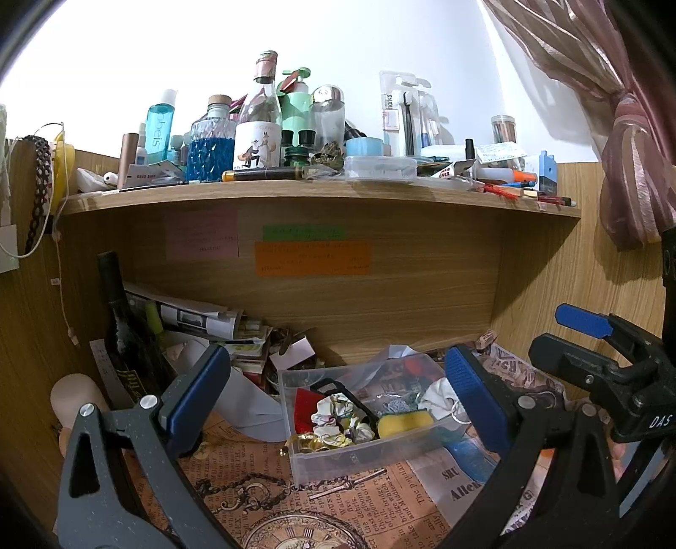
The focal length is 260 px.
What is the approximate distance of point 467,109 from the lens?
441 mm

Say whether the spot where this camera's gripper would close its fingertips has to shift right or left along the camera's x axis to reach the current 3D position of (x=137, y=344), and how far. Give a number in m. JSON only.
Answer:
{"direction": "left", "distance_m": 0.231}

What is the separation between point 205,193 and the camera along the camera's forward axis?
203mm

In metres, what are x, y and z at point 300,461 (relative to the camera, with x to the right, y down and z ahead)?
(-0.039, 0.196, 0.215)

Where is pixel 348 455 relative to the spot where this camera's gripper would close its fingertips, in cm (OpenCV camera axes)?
(1.1, 16.4, 10.1)

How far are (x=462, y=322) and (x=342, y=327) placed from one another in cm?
27.8

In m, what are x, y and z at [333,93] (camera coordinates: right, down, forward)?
(-0.007, -0.243, 0.291)

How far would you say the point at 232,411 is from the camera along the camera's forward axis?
1.031 ft

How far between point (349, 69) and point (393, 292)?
17.95 inches

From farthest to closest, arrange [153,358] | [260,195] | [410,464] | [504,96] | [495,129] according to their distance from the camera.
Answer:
[504,96], [495,129], [410,464], [153,358], [260,195]

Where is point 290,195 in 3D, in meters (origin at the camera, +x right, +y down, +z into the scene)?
(-0.042, -0.067, 0.217)

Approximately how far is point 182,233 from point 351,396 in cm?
39.5

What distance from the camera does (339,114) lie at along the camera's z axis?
1.009ft

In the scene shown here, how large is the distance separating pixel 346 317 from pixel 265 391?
0.205m

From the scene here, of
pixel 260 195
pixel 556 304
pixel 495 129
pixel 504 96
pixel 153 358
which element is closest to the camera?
pixel 260 195

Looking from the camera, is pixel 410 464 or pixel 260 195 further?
pixel 410 464

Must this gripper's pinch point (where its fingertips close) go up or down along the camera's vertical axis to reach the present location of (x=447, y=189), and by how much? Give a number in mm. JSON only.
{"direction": "up", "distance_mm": 119}

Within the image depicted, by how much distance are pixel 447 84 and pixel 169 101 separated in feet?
1.770

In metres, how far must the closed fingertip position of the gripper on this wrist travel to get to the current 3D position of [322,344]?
0.381

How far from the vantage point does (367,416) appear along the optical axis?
34.0cm

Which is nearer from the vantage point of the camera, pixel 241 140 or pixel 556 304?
pixel 241 140

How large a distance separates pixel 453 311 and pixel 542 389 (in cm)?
27.1

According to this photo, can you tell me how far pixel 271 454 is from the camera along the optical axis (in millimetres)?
283

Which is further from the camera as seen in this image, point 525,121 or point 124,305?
point 525,121

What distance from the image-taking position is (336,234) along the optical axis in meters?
0.450

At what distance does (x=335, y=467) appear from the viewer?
237 mm

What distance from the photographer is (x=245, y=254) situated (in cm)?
43.2
